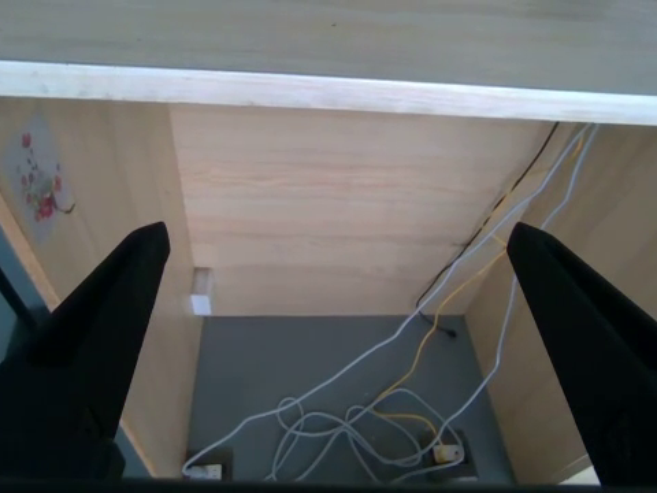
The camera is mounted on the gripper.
How far from the camera would you say the point at (429, 444) is? Answer: approx. 106.5 cm
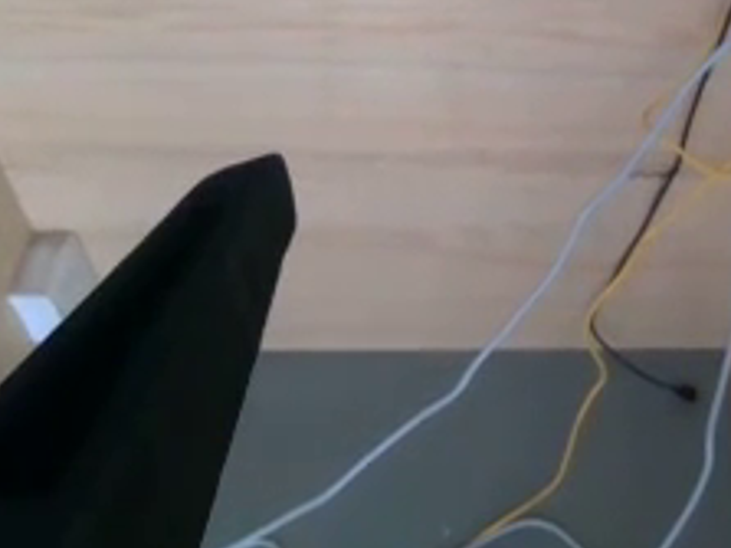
How far from the camera would you say the point at (621, 385) is? Answer: approx. 121.3 cm
